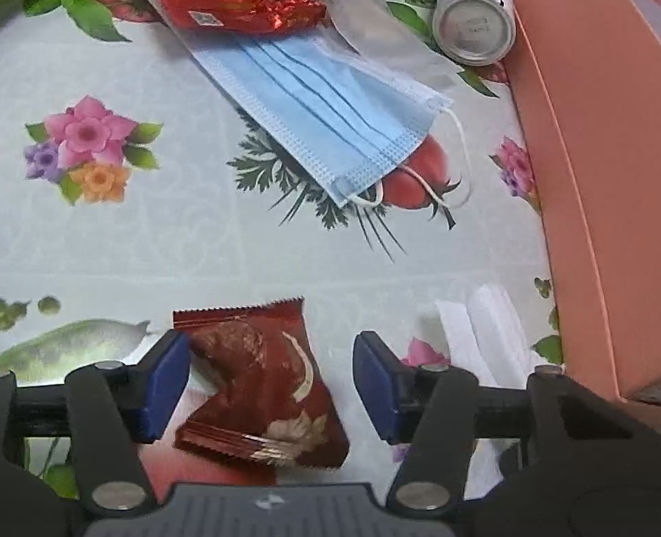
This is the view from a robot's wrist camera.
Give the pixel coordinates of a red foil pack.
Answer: (240,5)
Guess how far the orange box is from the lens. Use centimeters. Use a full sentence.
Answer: The distance between the lens and the orange box is 22 cm.
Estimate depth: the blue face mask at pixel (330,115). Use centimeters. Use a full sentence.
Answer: The estimated depth of the blue face mask at pixel (330,115) from the camera is 25 cm.
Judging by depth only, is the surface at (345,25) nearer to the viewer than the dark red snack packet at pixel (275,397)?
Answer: Nope
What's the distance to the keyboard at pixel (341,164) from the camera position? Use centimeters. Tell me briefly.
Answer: The camera can't see the keyboard from here.
